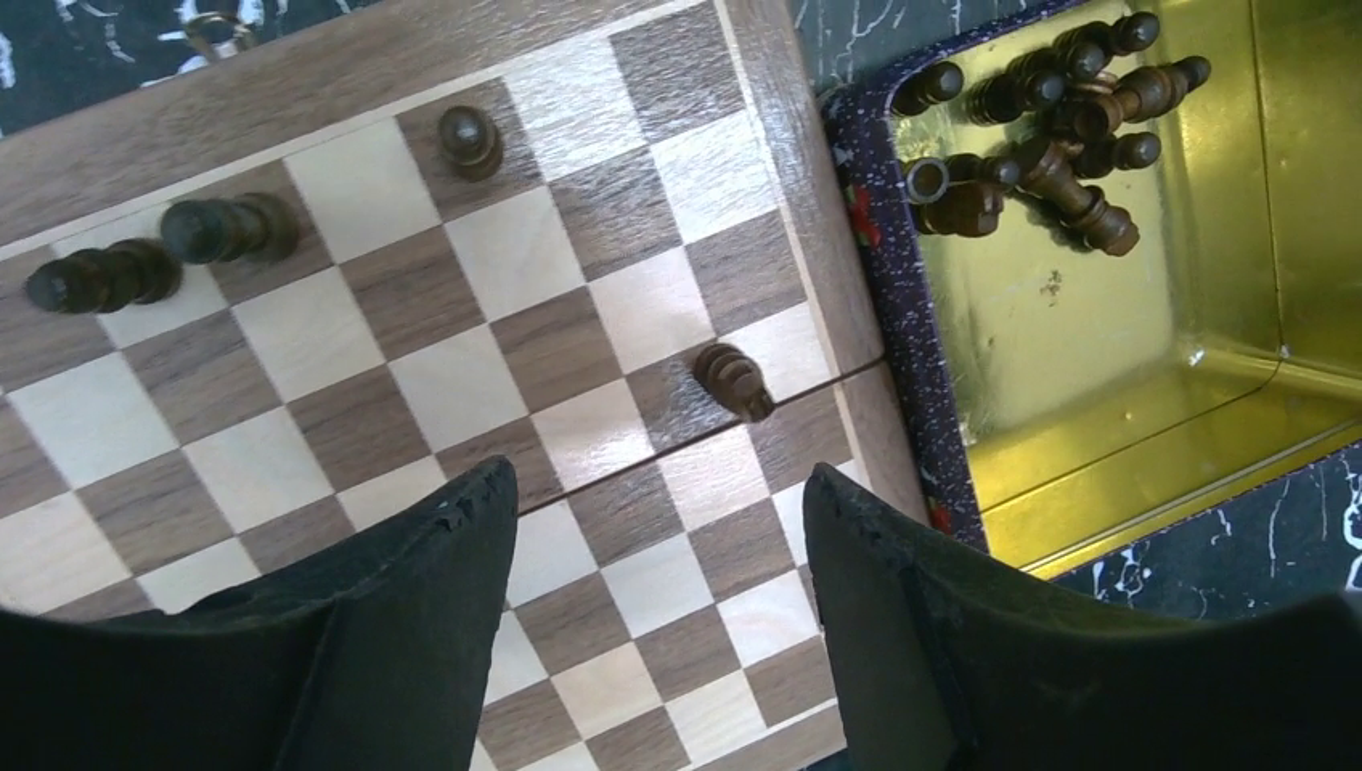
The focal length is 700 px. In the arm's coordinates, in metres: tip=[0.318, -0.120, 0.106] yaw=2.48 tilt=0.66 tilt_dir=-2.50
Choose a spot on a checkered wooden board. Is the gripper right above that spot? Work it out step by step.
Checkered wooden board: pixel (479, 322)
Spot straight below the gripper: (615, 398)
Offset right in the image ≈ -0.038 m
Offset up in the image ≈ 0.025 m
Image right, in the arm's axes = (cos(yaw), sin(yaw)) = (cos(2.48), sin(2.48)) = (-0.789, 0.614)
Image up, in the arm's axes = (-sin(yaw), cos(yaw)) = (-0.614, -0.789)
Move = offset right · image right + offset up · image up = -0.038 · (-0.789, 0.614) + 0.025 · (-0.614, -0.789) = (0.015, -0.043) m
New position = tip + move = (0.318, -0.120) + (0.015, -0.043) = (0.333, -0.163) m
Length of the move = √(0.015² + (-0.043)²) = 0.046 m
Lined up (within 0.02 m)? 0.046 ≥ 0.02, so no
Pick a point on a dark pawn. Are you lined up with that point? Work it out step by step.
Dark pawn: pixel (101, 280)
Spot straight below the gripper: (615, 398)
Offset right in the image ≈ -0.117 m
Offset up in the image ≈ 0.041 m
Image right, in the arm's axes = (cos(yaw), sin(yaw)) = (cos(2.48), sin(2.48)) = (-0.789, 0.614)
Image up, in the arm's axes = (-sin(yaw), cos(yaw)) = (-0.614, -0.789)
Move = offset right · image right + offset up · image up = -0.117 · (-0.789, 0.614) + 0.041 · (-0.614, -0.789) = (0.067, -0.104) m
New position = tip + move = (0.318, -0.120) + (0.067, -0.104) = (0.385, -0.224) m
Length of the move = √(0.067² + (-0.104)²) = 0.124 m
Lined up (within 0.02 m)? 0.124 ≥ 0.02, so no
